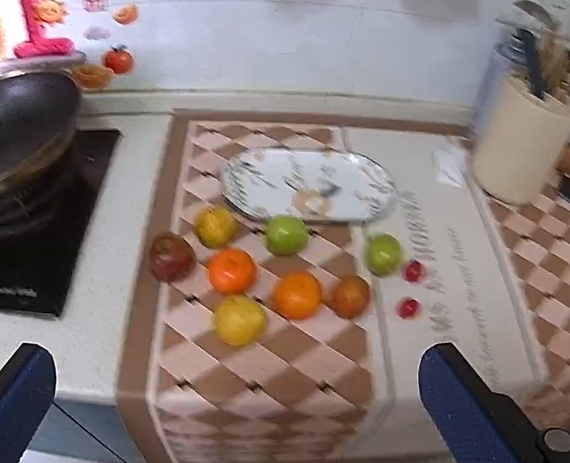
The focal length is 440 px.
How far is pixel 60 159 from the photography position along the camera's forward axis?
606 millimetres

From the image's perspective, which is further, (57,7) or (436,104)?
(436,104)

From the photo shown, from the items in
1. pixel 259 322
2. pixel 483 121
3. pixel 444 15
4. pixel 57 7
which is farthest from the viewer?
pixel 483 121

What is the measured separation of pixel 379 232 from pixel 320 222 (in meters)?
0.094

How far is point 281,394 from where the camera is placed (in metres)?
0.501

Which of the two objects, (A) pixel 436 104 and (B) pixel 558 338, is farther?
(A) pixel 436 104

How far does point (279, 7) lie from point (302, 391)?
60.1 cm

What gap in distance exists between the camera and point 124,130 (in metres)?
0.786

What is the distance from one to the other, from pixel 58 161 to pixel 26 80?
7.51 inches

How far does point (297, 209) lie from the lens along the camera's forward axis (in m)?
0.681

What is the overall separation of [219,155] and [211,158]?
0.64 inches

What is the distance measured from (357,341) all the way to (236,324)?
0.527 feet

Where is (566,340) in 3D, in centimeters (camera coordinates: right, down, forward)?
(44.0, 16.9, 57.1)

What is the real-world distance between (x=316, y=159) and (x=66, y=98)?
43.1cm

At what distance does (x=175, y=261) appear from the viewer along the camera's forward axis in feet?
1.818

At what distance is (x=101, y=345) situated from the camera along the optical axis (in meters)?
0.512

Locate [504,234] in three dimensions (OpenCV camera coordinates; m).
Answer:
(0.381, 0.007, 0.698)

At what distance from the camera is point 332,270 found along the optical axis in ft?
2.047

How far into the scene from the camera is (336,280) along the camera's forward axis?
61.4cm

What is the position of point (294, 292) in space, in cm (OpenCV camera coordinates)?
(1.2, 7.5, 54.5)

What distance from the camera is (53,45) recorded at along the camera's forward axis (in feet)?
2.279

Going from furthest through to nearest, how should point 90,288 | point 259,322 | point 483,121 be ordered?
point 483,121 → point 90,288 → point 259,322

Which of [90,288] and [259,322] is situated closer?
[259,322]
